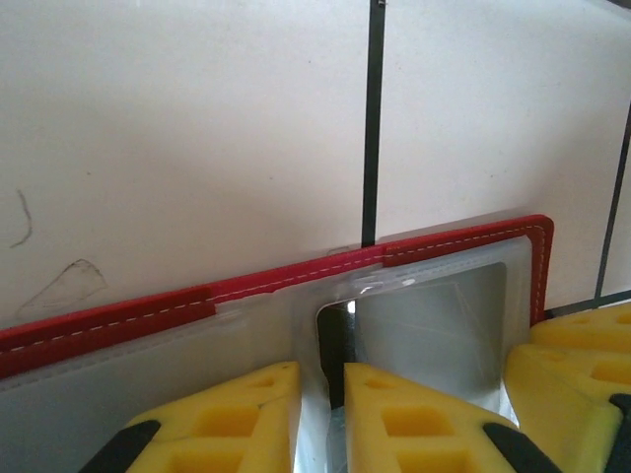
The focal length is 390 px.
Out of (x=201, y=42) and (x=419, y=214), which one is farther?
(x=419, y=214)

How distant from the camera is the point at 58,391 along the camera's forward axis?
0.073m

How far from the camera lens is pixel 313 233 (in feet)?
0.295

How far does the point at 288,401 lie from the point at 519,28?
108mm

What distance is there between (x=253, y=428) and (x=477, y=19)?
10.4 cm

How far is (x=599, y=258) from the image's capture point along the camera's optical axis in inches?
5.44

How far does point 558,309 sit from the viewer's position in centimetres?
13.5

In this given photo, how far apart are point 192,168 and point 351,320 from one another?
0.051 meters

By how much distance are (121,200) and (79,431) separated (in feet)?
0.151

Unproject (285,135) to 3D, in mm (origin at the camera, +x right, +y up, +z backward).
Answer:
(-6, 22, -82)

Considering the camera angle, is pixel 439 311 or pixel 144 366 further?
pixel 439 311

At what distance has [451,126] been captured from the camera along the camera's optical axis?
0.325 ft

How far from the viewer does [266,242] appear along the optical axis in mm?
86

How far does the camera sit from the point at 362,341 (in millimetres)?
97

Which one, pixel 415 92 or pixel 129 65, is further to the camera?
pixel 415 92

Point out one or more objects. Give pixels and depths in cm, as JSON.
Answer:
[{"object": "dark credit card", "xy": [335, 340], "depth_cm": 9.4}]

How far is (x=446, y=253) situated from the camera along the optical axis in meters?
0.105

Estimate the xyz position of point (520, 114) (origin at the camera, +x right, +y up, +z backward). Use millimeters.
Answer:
(58, 35, -108)
